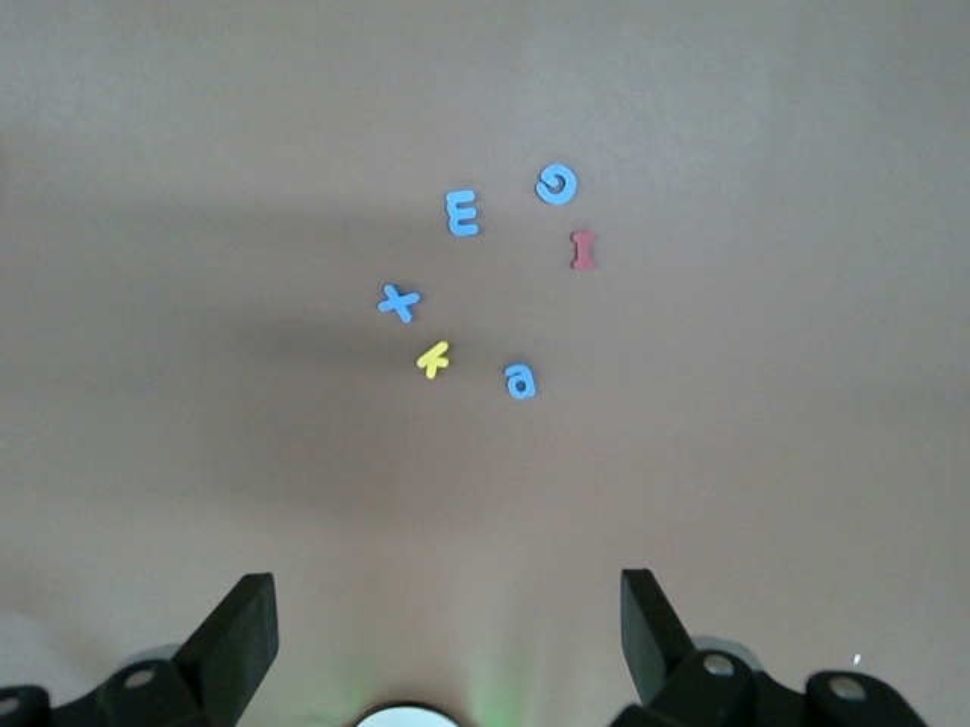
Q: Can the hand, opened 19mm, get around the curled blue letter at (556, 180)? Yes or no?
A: no
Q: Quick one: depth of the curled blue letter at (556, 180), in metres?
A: 0.485m
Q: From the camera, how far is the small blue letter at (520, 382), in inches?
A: 21.4in
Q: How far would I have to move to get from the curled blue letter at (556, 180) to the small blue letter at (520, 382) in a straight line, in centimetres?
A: 18.1cm
